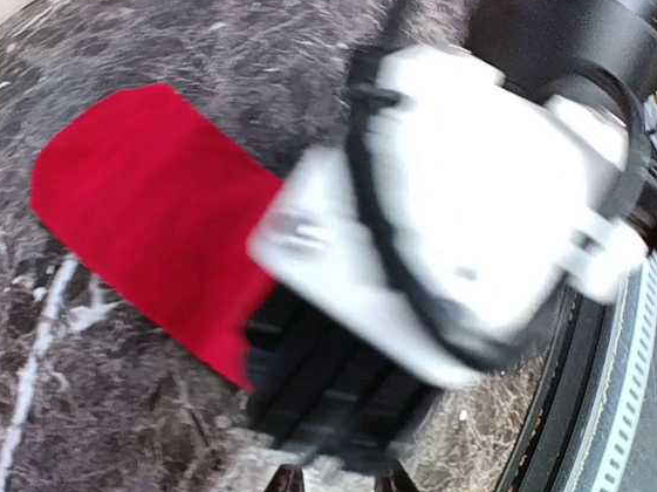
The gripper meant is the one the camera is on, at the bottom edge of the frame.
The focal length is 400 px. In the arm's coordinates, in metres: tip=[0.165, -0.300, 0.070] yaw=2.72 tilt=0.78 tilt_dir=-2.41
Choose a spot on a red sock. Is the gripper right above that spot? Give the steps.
Red sock: pixel (144, 188)
Where the gripper would land: (280, 441)
Error right in the image ≈ -0.059 m
Error up in the image ≈ 0.097 m
Image right, in the arm's axes = (cos(yaw), sin(yaw)) = (cos(2.72), sin(2.72)) = (-0.912, 0.409)
Image up, in the arm's axes = (-sin(yaw), cos(yaw)) = (-0.409, -0.912)
Move = error right × image right + error up × image up = -0.059 × (-0.912, 0.409) + 0.097 × (-0.409, -0.912) = (0.014, -0.113) m
Target = tip + move = (0.165, -0.300) + (0.014, -0.113) = (0.179, -0.413) m
Distance to move = √(0.014² + (-0.113)²) = 0.114 m
Lined up (within 0.02 m)? 0.114 ≥ 0.02, so no
